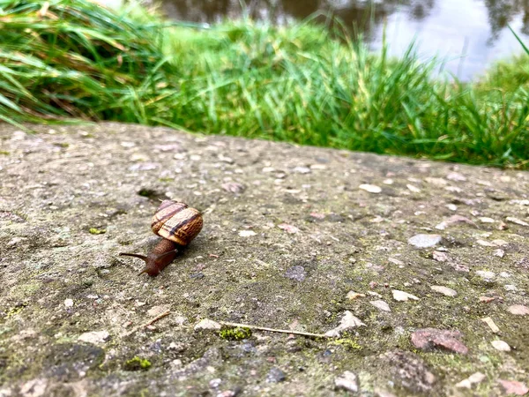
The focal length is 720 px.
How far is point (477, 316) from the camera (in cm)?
23.4
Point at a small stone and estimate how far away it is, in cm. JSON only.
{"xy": [438, 340], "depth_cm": 22.3}
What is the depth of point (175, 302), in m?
0.24
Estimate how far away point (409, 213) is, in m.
0.31
